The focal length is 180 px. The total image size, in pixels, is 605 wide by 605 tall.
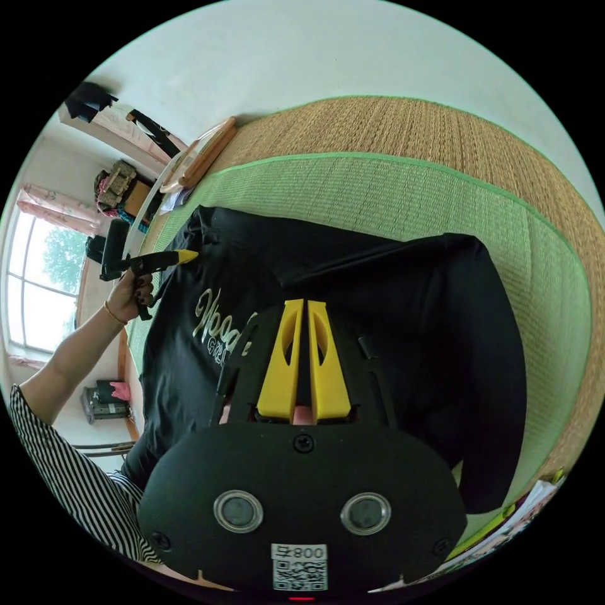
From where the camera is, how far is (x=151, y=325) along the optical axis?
50.7cm

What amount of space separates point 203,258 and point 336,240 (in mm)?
373

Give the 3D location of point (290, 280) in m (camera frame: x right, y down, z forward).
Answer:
(-0.023, -0.047, 0.288)

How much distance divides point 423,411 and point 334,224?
0.316 metres

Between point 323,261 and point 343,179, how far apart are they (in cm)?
18.8

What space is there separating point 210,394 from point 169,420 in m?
0.283

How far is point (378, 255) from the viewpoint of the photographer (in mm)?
223

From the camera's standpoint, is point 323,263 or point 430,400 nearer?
point 430,400

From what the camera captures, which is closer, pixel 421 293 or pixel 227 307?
pixel 421 293

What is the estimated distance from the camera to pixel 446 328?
17.9cm

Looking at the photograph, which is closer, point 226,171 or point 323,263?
point 323,263

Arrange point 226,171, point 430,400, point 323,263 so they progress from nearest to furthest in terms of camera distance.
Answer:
point 430,400
point 323,263
point 226,171

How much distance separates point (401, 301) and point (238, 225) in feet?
1.238

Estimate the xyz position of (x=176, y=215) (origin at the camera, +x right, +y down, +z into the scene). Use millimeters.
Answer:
(-612, -445, 641)

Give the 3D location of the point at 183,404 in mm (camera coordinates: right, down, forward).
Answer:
(-338, 267, 382)

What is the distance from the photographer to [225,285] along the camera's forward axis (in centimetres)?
36.8

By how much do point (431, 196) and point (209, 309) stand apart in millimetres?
503

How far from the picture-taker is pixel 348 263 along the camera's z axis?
0.793 feet

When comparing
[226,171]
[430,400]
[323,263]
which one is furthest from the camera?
[226,171]

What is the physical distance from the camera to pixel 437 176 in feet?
0.676

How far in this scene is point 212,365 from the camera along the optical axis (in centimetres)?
35.2

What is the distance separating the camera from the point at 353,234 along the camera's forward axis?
9.98 inches

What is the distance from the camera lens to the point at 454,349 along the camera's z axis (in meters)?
0.172
